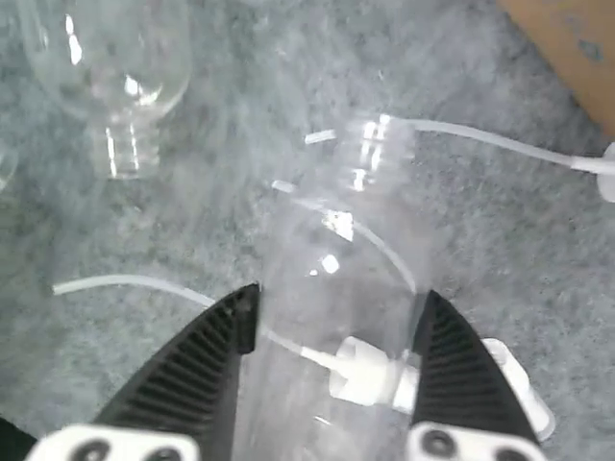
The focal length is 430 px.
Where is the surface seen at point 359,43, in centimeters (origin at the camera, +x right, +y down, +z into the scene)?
(1.5, -6.5, 15.0)

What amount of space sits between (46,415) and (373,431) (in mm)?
139

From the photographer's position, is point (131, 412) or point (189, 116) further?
point (189, 116)

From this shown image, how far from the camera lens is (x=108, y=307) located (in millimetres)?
171

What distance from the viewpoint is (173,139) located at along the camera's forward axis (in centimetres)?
15.6

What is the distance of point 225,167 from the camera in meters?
0.159

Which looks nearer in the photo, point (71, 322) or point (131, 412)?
point (131, 412)

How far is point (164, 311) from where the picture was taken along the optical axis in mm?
172

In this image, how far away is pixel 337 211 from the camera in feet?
0.543

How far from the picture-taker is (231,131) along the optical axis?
15.6 cm

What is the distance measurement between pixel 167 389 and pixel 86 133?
10.5cm

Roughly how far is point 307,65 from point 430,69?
0.043 meters

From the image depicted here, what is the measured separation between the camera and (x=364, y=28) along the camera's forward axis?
0.489ft

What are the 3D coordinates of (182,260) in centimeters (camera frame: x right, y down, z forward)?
(-5.2, 1.1, 16.7)

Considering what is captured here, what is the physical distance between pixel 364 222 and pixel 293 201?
29mm

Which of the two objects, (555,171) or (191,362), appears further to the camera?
(555,171)

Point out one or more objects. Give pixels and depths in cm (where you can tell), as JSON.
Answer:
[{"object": "separate dip tube", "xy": [500, 143], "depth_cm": 16.1}, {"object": "clear plastic bottle", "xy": [336, 220]}, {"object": "brown cardboard box", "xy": [577, 38], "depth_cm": 12.6}, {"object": "grey felt table cover", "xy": [500, 268], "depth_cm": 17.3}]

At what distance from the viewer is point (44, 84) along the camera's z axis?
14.8 cm
